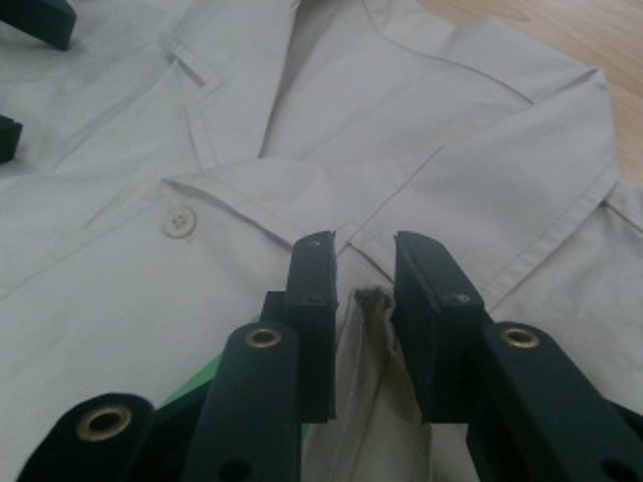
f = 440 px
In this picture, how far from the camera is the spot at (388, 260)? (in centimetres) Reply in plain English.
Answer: Its depth is about 12.1 cm.
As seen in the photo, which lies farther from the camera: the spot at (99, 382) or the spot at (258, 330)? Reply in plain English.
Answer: I think the spot at (99, 382).
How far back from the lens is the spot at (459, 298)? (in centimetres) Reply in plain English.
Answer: Roughly 7.3 cm from the viewpoint.
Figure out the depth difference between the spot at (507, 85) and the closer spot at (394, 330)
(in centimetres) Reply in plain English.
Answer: By about 6.5 cm.
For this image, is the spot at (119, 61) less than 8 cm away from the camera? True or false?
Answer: False
